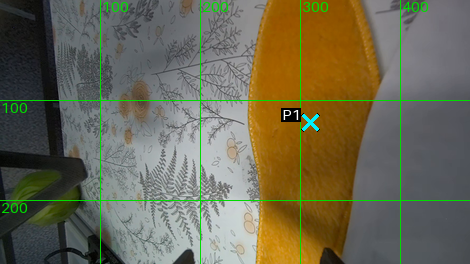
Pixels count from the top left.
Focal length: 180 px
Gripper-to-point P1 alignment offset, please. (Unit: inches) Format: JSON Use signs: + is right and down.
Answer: {"right_in": 1.3, "down_in": -2.3}
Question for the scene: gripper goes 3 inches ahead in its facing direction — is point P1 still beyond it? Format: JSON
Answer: {"answer": false}
